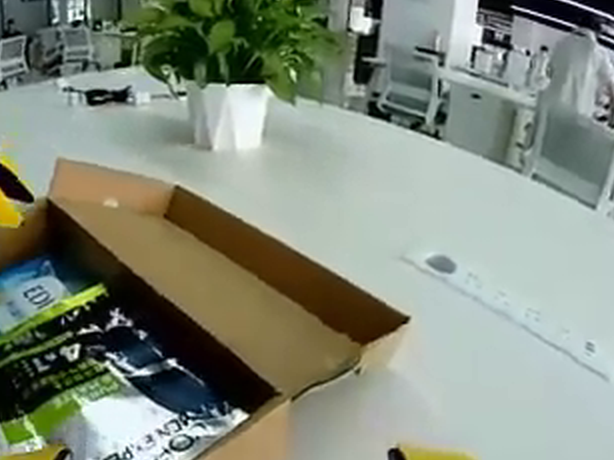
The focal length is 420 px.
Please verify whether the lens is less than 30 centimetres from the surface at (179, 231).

no

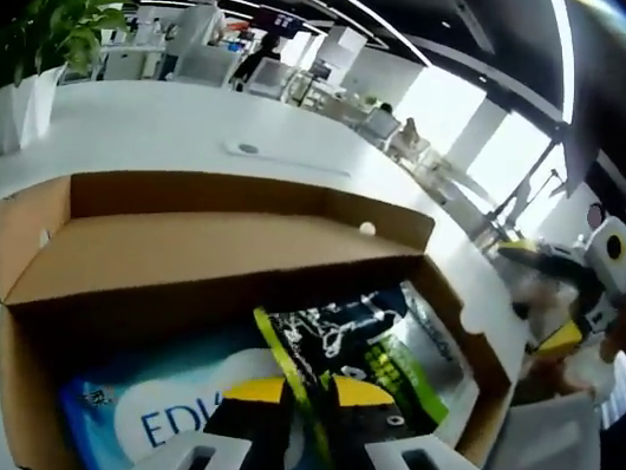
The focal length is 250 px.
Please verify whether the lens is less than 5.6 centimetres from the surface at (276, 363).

no

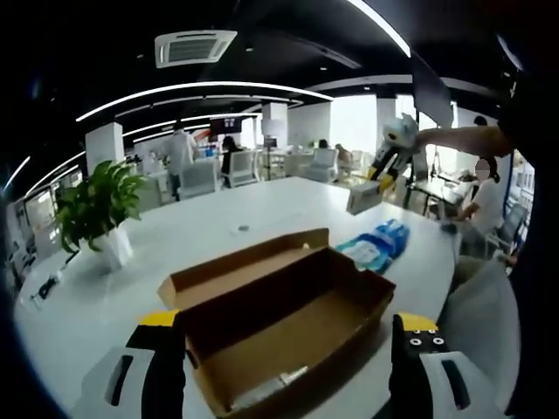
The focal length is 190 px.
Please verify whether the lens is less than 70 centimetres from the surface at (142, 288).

yes

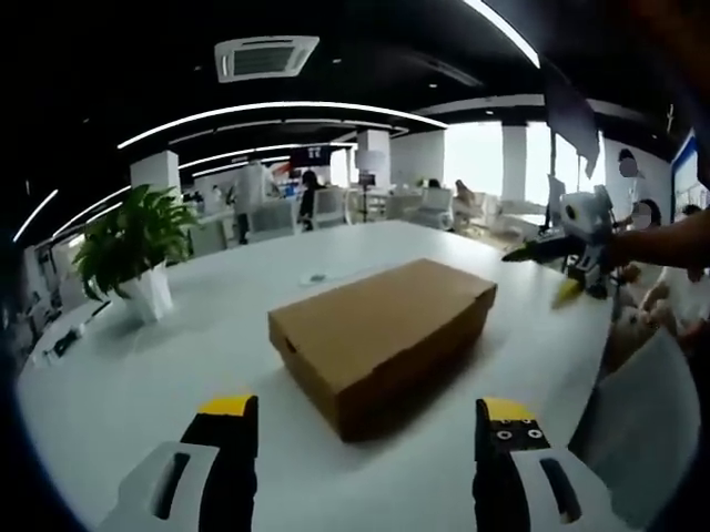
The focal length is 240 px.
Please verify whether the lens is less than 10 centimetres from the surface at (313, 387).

no

